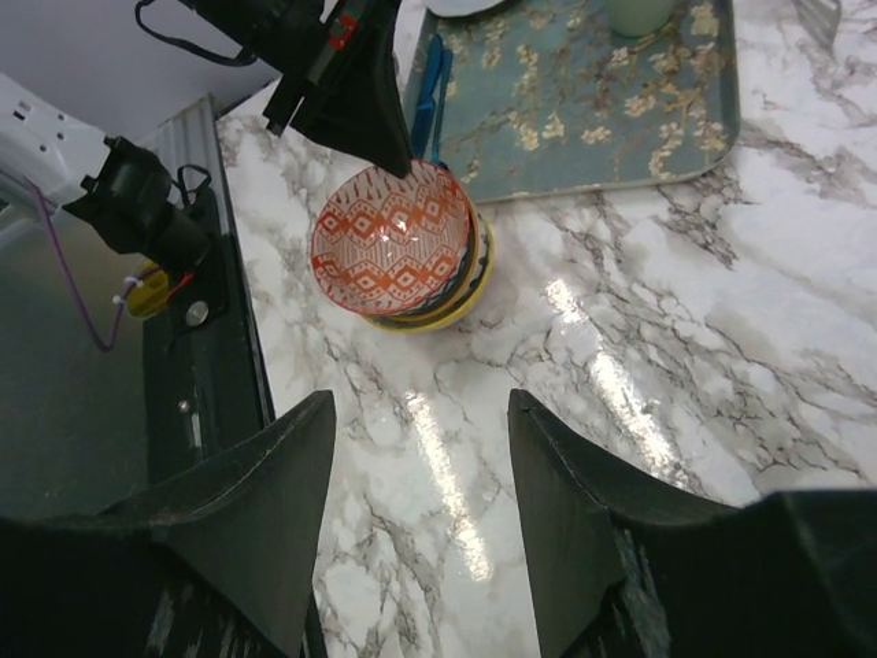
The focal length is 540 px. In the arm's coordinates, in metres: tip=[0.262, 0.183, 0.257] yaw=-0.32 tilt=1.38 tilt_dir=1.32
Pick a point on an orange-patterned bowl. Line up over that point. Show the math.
Orange-patterned bowl: at (391, 236)
Going straight down, the gripper lands at: (560, 527)
Error right in the image ≈ -0.095 m
Error up in the image ≈ 0.212 m
Image right, in the arm's axes = (cos(yaw), sin(yaw)) = (cos(-0.32), sin(-0.32)) = (0.949, -0.315)
Image up, in the arm's axes = (-sin(yaw), cos(yaw)) = (0.315, 0.949)
Move = error right * image right + error up * image up = -0.095 * (0.949, -0.315) + 0.212 * (0.315, 0.949) = (-0.023, 0.231) m
Target = tip + move = (0.262, 0.183) + (-0.023, 0.231) = (0.239, 0.414) m
Distance to move = sqrt((-0.023)^2 + 0.231^2) = 0.232 m
Already lined up (within 0.02 m)? 0.232 >= 0.02, so no
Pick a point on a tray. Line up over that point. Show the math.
Tray: at (562, 106)
Going straight down, the gripper lands at: (560, 527)
Error right in the image ≈ 0.046 m
Error up in the image ≈ 0.362 m
Image right, in the arm's axes = (cos(yaw), sin(yaw)) = (cos(-0.32), sin(-0.32)) = (0.949, -0.315)
Image up, in the arm's axes = (-sin(yaw), cos(yaw)) = (0.315, 0.949)
Move = error right * image right + error up * image up = 0.046 * (0.949, -0.315) + 0.362 * (0.315, 0.949) = (0.158, 0.329) m
Target = tip + move = (0.262, 0.183) + (0.158, 0.329) = (0.420, 0.512) m
Distance to move = sqrt(0.158^2 + 0.329^2) = 0.365 m
Already lined up (within 0.02 m)? 0.365 >= 0.02, so no
